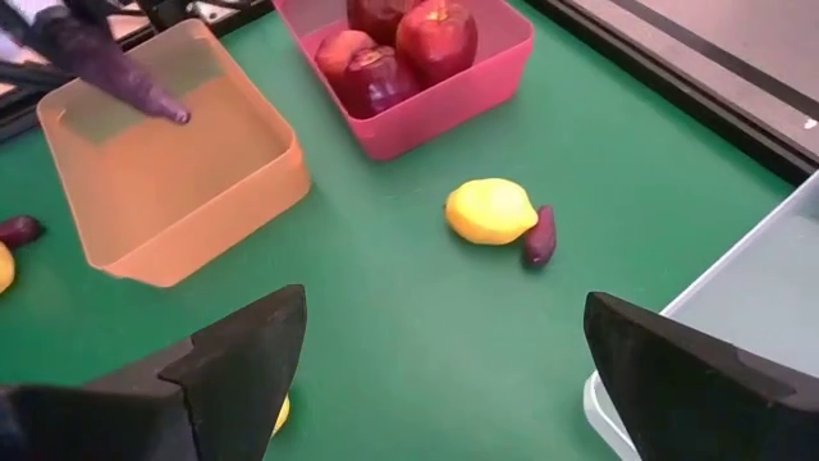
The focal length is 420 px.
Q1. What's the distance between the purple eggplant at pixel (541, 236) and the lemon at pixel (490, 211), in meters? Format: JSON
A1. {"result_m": 0.044}

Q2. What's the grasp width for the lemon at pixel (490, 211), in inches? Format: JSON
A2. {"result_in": 2.7}

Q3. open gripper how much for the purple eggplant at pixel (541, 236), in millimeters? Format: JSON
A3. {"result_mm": 24}

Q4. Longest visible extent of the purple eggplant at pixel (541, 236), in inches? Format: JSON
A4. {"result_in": 1.9}

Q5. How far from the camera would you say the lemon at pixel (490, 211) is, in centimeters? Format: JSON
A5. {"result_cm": 31.3}

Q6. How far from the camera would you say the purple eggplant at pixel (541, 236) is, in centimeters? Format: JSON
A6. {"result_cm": 31.7}

